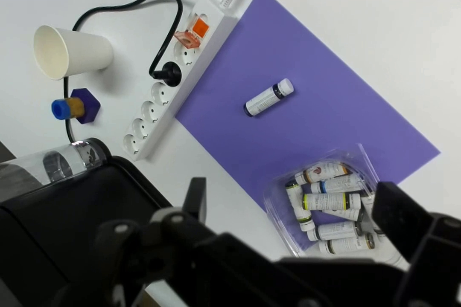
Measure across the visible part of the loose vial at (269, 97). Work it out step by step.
Real size ≈ 8.0 cm
Endpoints: (246, 112), (291, 83)
Apparent size = √((291 - 246)² + (112 - 83)²) = 54 px
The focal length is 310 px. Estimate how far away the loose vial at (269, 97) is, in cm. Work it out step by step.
Depth = focal length · real size / apparent size = 310 · 8.0 / 54 = 45.9 cm
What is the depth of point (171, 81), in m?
0.500
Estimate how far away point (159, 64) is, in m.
0.531
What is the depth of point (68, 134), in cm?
71.8
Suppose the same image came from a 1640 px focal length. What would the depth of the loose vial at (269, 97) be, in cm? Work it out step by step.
Depth = focal length · real size / apparent size = 1640 · 8.0 / 54 = 243.0 cm
